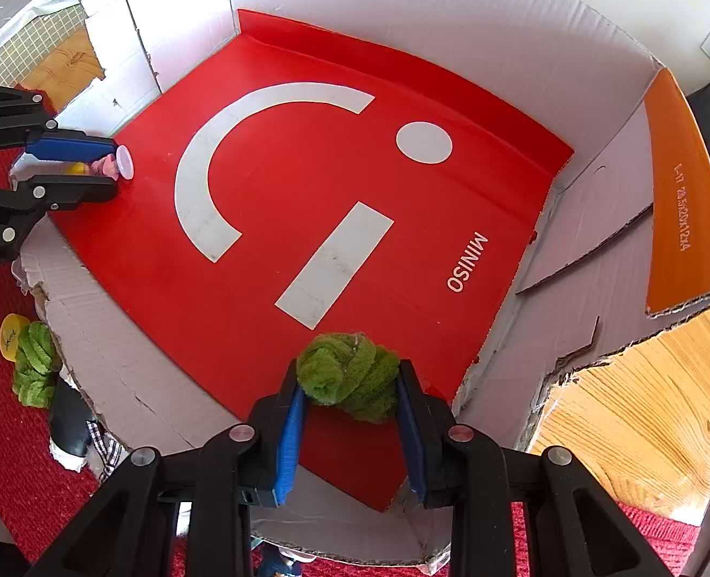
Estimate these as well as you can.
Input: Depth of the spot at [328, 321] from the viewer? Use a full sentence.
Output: Measured from the camera, the spot at [328, 321] is 13.2 centimeters away.
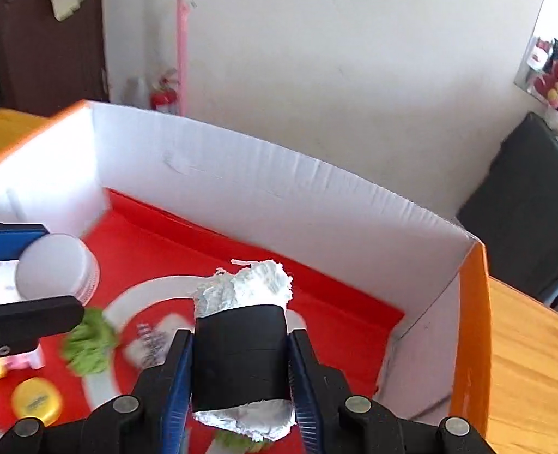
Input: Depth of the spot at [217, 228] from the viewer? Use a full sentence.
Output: Measured from the camera, the spot at [217, 228] is 22.1 centimeters away.
